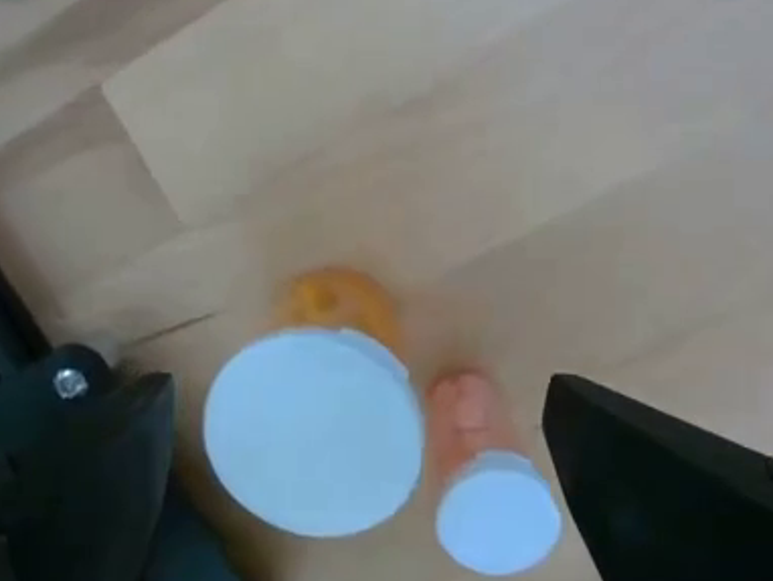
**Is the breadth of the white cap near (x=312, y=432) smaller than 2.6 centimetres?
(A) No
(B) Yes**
A

